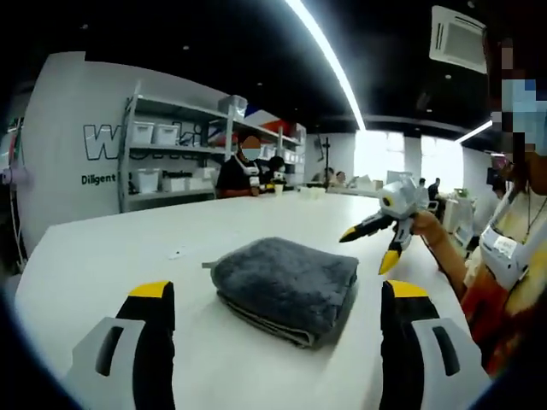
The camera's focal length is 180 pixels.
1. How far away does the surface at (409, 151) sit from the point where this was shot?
14.8 feet, roughly.
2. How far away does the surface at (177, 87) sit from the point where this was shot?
7.1 feet, roughly.
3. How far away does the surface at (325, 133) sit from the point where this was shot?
20.5 feet, roughly.
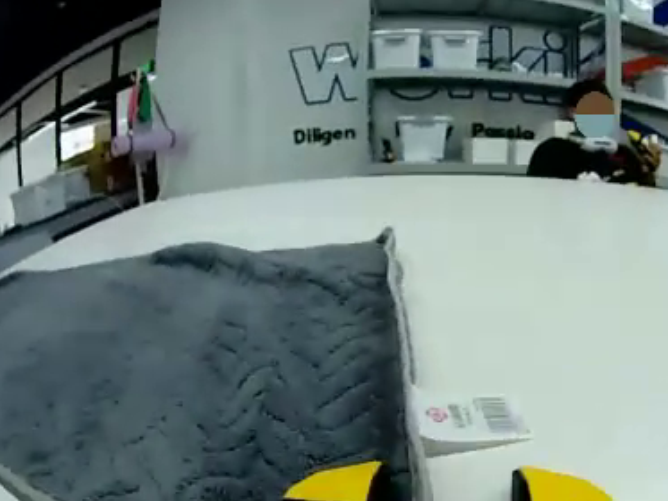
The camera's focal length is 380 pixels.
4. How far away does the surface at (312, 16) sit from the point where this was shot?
8.2 feet, roughly.
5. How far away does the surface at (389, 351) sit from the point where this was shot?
0.6 feet, roughly.
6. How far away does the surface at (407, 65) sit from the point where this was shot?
6.5 feet, roughly.
